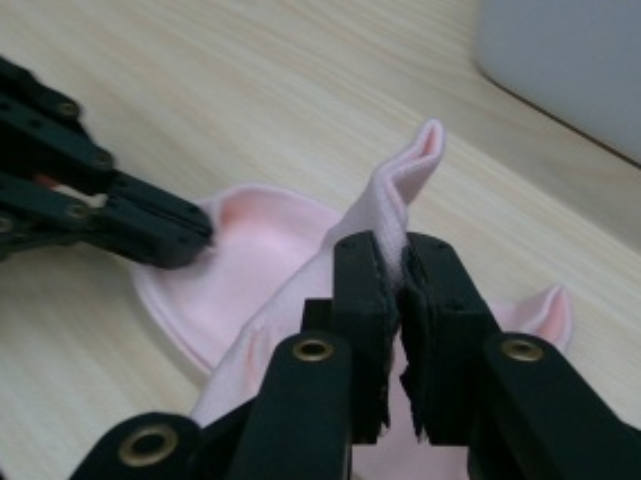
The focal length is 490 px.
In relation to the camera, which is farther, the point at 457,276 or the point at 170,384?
the point at 170,384

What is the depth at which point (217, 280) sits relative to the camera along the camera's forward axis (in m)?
0.200

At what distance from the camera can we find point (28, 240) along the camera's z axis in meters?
0.162

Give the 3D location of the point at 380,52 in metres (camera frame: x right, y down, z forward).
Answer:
(0.034, -0.106, 0.277)

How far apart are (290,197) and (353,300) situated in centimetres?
13.2

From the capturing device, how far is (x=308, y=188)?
231 millimetres

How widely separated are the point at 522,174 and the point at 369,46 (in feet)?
0.387

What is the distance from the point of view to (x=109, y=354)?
7.62 inches

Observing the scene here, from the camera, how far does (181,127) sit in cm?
25.6

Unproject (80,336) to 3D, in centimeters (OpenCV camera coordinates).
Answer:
(-9.5, 3.9, 19.8)

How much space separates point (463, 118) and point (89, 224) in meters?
0.180

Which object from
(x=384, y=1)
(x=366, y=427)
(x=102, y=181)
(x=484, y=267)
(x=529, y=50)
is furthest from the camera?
(x=384, y=1)

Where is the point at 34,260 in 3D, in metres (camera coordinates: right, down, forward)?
(-0.123, 0.009, 0.217)

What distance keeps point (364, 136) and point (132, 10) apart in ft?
0.591

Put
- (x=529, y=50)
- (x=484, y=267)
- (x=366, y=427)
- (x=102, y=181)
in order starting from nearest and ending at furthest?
1. (x=366, y=427)
2. (x=102, y=181)
3. (x=484, y=267)
4. (x=529, y=50)

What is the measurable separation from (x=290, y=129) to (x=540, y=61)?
124mm

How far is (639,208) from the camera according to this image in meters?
0.213

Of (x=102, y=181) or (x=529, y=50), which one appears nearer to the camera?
(x=102, y=181)

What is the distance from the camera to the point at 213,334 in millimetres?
188

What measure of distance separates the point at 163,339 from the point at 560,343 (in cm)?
15.2

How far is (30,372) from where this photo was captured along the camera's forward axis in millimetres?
191

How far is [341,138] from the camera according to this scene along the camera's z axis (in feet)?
0.804
